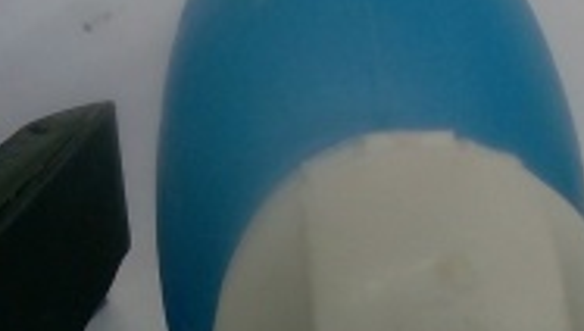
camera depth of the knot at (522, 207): not found
white cap position in the image: (423, 304)
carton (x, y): no carton in view
